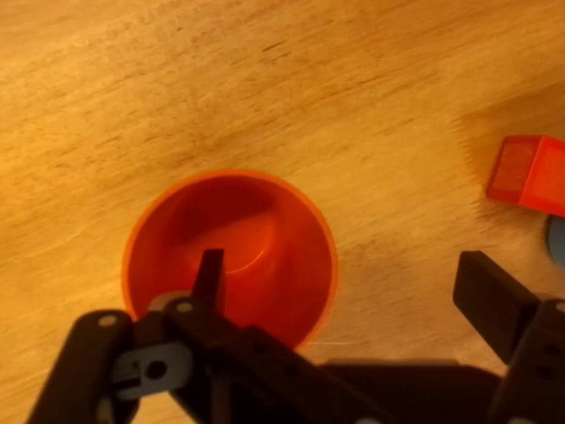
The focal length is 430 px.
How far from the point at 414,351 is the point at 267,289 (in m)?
0.112

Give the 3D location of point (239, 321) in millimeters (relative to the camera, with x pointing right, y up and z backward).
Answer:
(-21, -52, -205)

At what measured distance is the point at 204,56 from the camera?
0.222m

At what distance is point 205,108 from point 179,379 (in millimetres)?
150

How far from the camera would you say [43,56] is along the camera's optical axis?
209 mm

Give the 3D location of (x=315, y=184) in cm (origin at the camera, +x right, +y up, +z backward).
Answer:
(1.8, 1.6, -24.2)

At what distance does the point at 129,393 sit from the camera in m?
0.109

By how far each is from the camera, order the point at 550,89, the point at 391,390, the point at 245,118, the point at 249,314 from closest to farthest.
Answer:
the point at 391,390 → the point at 249,314 → the point at 245,118 → the point at 550,89

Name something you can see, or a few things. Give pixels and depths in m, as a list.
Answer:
- orange cup (285, 277): 0.211 m
- red block (550, 177): 0.231 m

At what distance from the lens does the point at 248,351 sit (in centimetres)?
8.9

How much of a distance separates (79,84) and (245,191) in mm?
101

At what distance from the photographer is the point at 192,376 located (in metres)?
0.116

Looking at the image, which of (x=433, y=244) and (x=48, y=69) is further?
(x=433, y=244)

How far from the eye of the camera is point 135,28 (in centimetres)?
21.4

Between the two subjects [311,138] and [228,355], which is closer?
[228,355]

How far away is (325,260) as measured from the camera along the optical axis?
0.161m

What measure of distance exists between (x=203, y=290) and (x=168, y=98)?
0.432 feet

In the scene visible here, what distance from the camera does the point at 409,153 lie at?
9.74 inches
